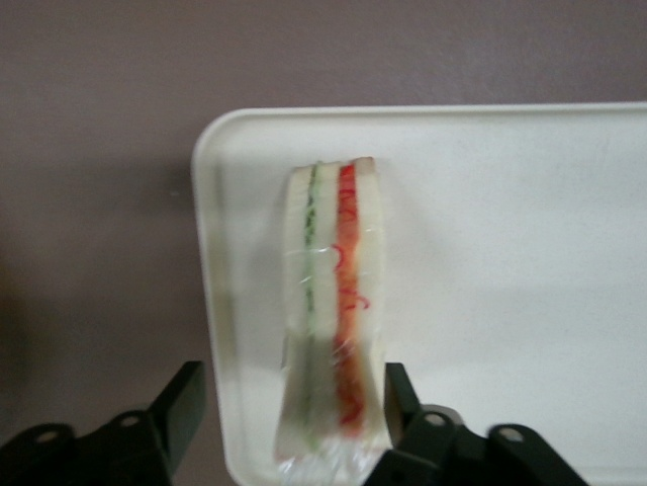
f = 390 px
In this photo, does point x=364, y=472 lie less than 0.13 meters from the point the shot was taken from? Return a boolean.
false
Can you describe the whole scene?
A sandwich in clear wrapping, with green and red filling showing between layers of white bread, lies near the left side of a white tray. The tray rests on a plain brownish-grey surface and extends past the right edge of the view. Two black gripper fingers reach in from the bottom, one on each side of the sandwich.
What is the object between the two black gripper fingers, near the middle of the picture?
A wrapped sandwich
i need the depth for the sandwich near x=334, y=314
Measure in metres. Just the number.
0.165
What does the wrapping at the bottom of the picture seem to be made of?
It seems to be made of thin, clear plastic.
